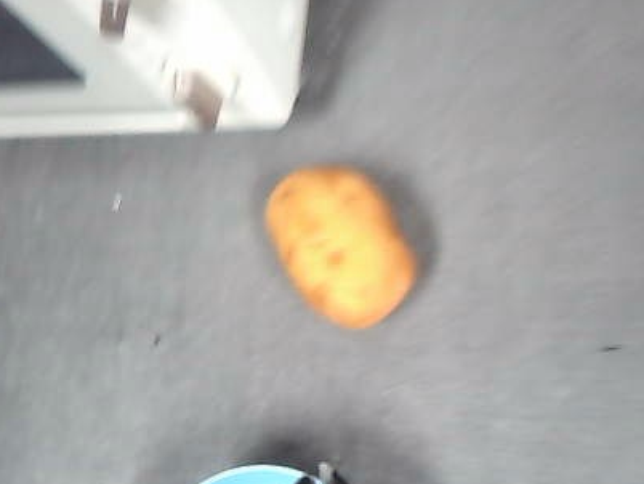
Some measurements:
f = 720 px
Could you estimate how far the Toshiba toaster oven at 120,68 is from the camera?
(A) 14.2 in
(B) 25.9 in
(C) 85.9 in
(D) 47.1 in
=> (A) 14.2 in
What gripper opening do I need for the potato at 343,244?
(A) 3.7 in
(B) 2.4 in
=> (B) 2.4 in
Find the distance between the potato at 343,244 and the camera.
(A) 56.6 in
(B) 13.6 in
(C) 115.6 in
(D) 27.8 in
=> (B) 13.6 in
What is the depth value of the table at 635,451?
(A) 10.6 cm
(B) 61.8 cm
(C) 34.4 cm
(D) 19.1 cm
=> (C) 34.4 cm
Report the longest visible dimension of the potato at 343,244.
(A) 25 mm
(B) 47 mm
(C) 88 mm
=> (C) 88 mm
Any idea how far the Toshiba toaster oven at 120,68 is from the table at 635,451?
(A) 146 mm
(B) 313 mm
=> (B) 313 mm
